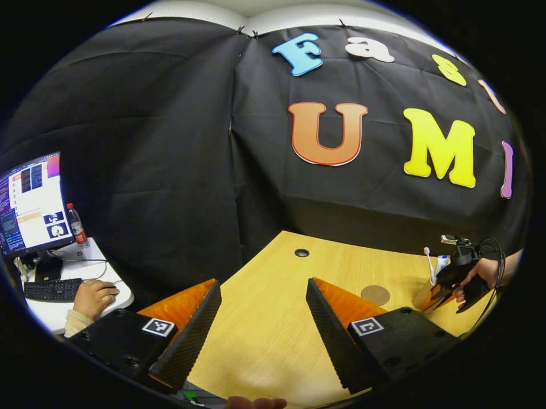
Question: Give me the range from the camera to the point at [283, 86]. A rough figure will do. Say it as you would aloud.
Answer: sixty-one centimetres

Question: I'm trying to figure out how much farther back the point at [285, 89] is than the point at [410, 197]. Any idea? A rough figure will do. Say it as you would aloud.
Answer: ten centimetres

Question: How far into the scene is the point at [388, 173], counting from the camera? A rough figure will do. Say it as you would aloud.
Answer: fifty-three centimetres

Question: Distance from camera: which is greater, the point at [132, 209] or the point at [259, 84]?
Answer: the point at [259, 84]

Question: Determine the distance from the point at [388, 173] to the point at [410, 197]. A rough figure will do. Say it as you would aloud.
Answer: thirteen centimetres

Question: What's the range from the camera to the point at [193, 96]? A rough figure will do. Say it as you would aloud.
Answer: fifty-four centimetres

